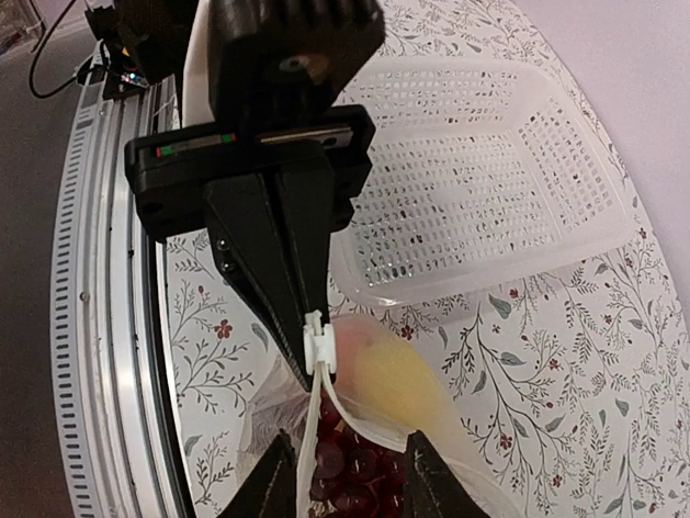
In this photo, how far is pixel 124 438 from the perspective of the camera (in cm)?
30.0

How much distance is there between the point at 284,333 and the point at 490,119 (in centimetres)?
46.5

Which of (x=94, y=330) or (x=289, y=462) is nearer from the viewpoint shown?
(x=289, y=462)

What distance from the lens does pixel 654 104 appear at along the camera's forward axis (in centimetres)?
42.0

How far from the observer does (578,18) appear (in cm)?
50.9

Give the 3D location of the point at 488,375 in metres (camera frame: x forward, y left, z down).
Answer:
(0.362, -0.152, 0.123)

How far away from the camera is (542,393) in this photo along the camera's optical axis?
0.359 metres

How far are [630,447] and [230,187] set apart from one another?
1.739 feet

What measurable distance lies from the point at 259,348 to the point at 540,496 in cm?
34.8

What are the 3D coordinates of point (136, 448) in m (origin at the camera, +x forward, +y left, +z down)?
(0.299, 0.207, 0.188)

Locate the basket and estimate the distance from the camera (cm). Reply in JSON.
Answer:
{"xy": [507, 170], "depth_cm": 45.8}

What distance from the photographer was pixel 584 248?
0.312m

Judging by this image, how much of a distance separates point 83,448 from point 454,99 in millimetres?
586

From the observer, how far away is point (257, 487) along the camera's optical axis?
0.067m

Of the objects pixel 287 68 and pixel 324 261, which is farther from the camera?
pixel 324 261

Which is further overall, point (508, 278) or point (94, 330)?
point (94, 330)

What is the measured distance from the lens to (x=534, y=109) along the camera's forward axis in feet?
1.425

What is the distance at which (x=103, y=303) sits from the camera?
13.62 inches
